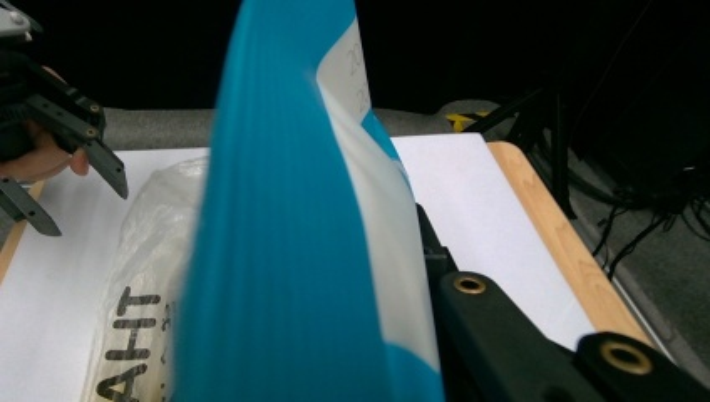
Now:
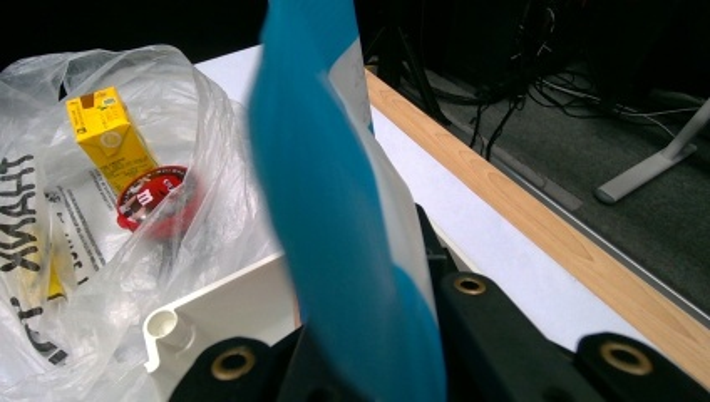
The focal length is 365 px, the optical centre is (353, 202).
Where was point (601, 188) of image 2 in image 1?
out of view
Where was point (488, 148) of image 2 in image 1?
[612, 264]
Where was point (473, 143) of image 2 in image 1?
[596, 251]
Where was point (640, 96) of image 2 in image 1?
out of view
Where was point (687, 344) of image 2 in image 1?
out of view
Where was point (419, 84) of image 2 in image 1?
[555, 160]
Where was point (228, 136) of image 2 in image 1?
out of view
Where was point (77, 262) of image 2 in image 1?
out of view
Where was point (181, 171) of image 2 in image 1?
out of view
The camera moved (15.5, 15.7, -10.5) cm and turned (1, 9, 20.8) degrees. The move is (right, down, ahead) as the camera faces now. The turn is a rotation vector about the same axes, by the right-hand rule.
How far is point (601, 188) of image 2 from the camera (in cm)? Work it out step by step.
Match in image 1: out of view, so can't triangulate
Estimated depth ≈ 123.0 cm
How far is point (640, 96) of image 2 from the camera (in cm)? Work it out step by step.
Match in image 1: out of view, so can't triangulate
Estimated depth ≈ 156.0 cm
